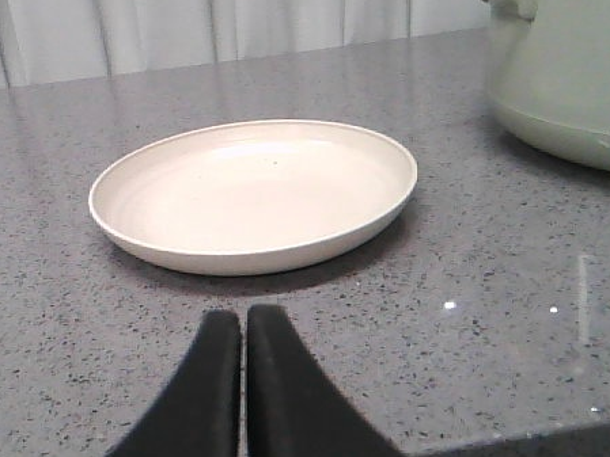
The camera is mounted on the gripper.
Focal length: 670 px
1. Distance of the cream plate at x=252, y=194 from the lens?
Looks like 0.416 m.
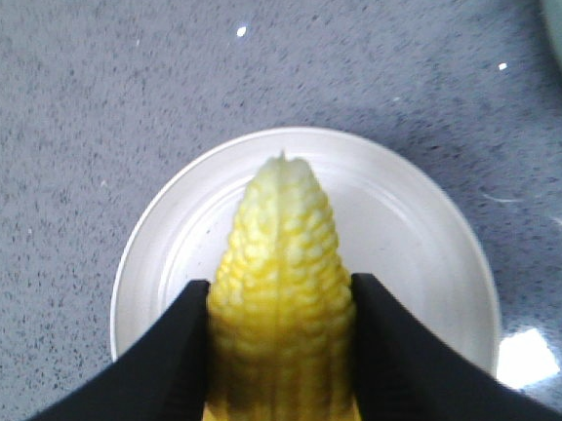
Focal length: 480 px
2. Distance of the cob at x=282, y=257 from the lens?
Looks like 0.098 m.
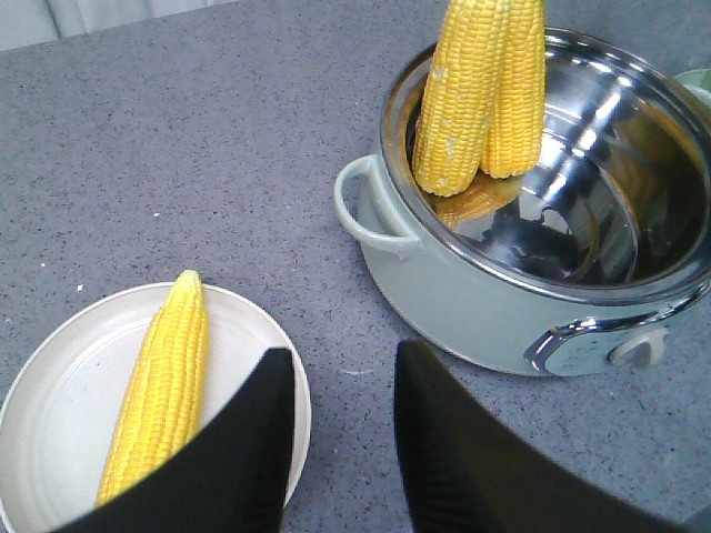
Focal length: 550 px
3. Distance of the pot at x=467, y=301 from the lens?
Looks like 0.338 m.
